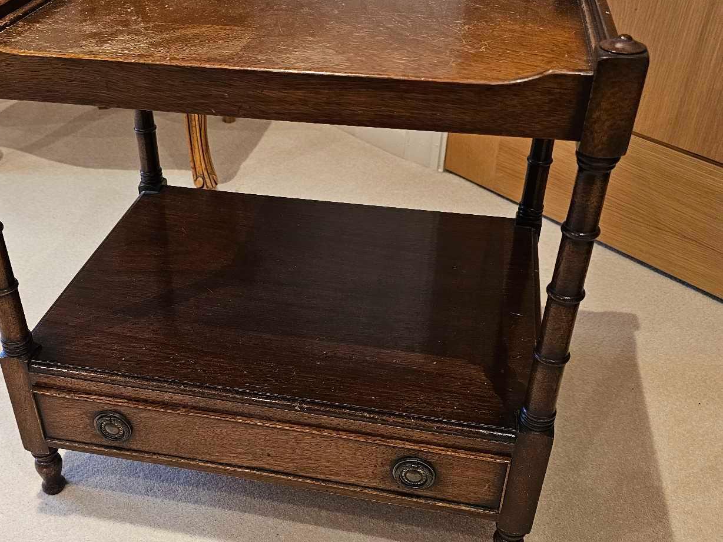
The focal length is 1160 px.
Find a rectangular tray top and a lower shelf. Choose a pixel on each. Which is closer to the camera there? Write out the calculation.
Rectangular tray top: pixel (295, 34), depth ≈ 98.4 cm
Lower shelf: pixel (299, 343), depth ≈ 110.2 cm
Comparison: 98.4 < 110.2
Closer: rectangular tray top
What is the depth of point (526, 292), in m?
1.168
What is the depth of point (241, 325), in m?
1.131
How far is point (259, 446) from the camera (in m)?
1.080
